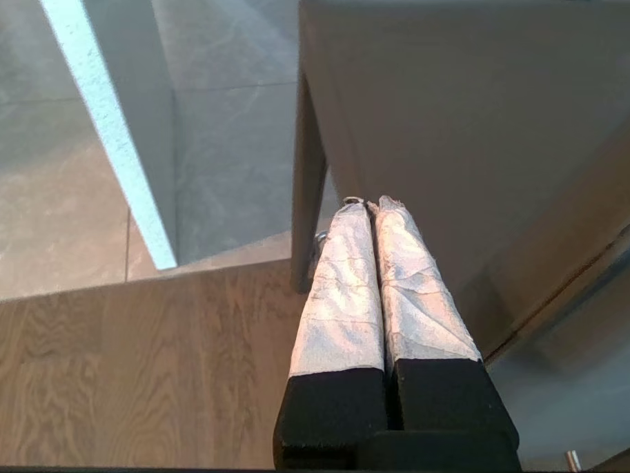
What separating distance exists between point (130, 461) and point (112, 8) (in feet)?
2.182

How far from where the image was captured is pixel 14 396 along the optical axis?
75.5 centimetres

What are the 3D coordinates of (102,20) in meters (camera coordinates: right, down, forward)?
(-0.256, -0.261, 0.553)

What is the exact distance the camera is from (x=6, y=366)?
2.572ft

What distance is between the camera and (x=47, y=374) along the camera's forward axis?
0.780 m

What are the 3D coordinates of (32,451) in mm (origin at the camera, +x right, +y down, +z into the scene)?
(-442, 336, 710)

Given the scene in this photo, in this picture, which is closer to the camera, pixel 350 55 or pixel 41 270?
pixel 350 55

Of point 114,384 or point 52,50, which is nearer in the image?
point 114,384

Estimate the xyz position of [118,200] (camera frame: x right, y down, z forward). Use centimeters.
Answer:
(-43.8, -7.9, 102.2)

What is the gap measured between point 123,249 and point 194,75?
2.063ft

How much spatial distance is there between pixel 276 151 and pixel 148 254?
0.413 metres

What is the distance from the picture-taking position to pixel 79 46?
534 millimetres

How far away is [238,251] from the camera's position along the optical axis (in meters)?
0.959

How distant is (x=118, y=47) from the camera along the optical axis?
63.0 cm

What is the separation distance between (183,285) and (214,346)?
0.483 ft

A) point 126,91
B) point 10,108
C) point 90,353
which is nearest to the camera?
point 126,91

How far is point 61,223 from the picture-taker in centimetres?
97.3

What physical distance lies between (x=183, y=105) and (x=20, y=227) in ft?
1.672

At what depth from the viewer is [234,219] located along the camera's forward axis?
1009mm

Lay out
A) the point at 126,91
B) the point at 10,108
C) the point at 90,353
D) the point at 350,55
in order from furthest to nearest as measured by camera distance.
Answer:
the point at 10,108, the point at 90,353, the point at 126,91, the point at 350,55

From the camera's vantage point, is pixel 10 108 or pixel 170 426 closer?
pixel 170 426

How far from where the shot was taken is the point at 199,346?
2.712 ft

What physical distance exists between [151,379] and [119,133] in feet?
1.369
